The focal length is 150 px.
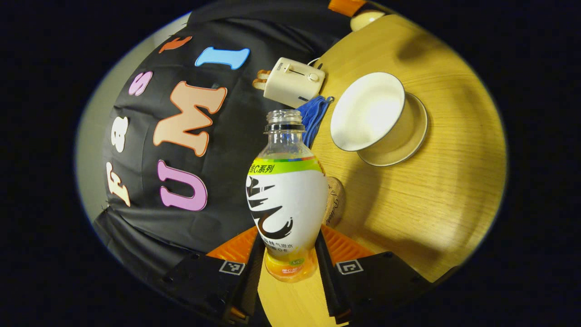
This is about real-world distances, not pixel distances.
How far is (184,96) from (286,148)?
0.740 meters

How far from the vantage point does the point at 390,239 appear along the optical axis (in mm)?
86

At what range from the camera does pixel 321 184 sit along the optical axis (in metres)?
0.089

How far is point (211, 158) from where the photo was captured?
1.879ft

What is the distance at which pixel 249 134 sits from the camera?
0.602m

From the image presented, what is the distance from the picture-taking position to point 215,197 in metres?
0.604

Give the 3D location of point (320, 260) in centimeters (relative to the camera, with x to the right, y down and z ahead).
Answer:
(2.1, 7.4, 7.8)

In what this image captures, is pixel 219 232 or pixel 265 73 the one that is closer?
pixel 265 73

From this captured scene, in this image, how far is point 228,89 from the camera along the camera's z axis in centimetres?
54.2

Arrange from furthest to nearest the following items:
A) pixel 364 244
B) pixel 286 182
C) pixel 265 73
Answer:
pixel 265 73
pixel 364 244
pixel 286 182

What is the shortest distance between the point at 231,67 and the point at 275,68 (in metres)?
0.418

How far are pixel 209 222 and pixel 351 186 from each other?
711 millimetres

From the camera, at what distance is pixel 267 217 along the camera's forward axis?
0.082m

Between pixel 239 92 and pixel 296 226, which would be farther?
pixel 239 92

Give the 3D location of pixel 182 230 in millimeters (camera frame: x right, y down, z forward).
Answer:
(-565, 381, 537)

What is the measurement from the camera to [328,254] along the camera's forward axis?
0.079 meters

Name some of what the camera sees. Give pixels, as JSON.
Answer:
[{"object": "open teacup", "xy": [370, 113]}, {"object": "water bottle", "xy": [286, 200]}]

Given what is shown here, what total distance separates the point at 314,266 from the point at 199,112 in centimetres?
70.8
